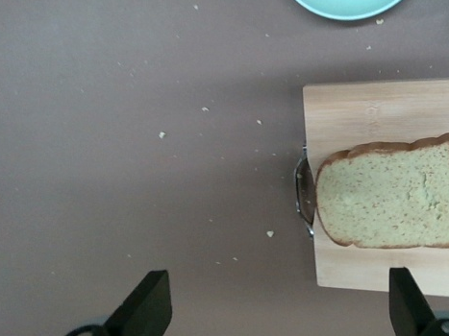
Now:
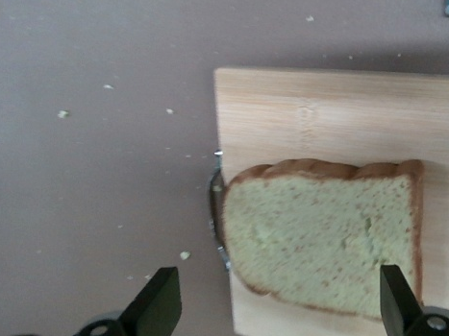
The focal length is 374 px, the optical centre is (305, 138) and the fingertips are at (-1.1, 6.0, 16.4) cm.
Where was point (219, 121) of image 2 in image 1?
[306, 123]
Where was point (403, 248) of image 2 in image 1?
out of view
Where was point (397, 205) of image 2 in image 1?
[443, 163]
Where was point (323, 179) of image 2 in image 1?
[392, 152]
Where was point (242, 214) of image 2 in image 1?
[332, 187]
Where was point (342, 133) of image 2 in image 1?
[398, 122]
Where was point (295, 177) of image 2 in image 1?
[372, 154]
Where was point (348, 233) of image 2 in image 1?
[411, 187]
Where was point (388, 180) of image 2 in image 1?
[436, 146]
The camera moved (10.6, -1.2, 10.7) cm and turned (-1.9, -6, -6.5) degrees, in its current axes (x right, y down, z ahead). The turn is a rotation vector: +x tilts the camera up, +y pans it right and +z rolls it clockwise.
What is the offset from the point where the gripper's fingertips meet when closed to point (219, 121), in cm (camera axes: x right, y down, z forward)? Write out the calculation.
Same point in image 1: (306, 123)
Lens distortion: small
Without the rotation = (306, 123) rotated by (1.9, 6, 6.5) degrees = (348, 113)
Shift in x = 348 - 219 = 129 px
Pixels from centre = 348 - 305 = 43 px
Depth = (focal length · move right - pixels from centre · move ahead) / shift = (374 · 10.6 - 43 · 10.7) / 129 = (3964.4 - 460.1) / 129 = 3504.3 / 129 = 27.2 cm
Right of the camera = (x - centre x) · depth / focal length = (219 - 305) · 27.2 / 374 = -6.3 cm
Down from the camera = (y - centre y) · depth / focal length = (121 - 138) · 27.2 / 374 = -1.2 cm
Offset = (right, down, depth) - fingertips = (-6.3, -1.2, 27.2) - (-1.1, 6.0, 16.4) = (-5.2, -7.2, 10.8) cm
Between the fingers? no
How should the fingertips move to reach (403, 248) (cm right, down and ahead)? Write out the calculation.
Same point in image 1: out of view, so can't triangulate
Estimated depth ≈ 23.2 cm
Right of the camera = (x - centre x) · depth / focal length = (403 - 305) · 23.2 / 374 = 6.1 cm
Down from the camera = (y - centre y) · depth / focal length = (248 - 138) · 23.2 / 374 = 6.8 cm
Offset = (right, down, depth) - fingertips = (6.1, 6.8, 23.2) - (-1.1, 6.0, 16.4) = (7.2, 0.8, 6.8) cm
Between the fingers? no
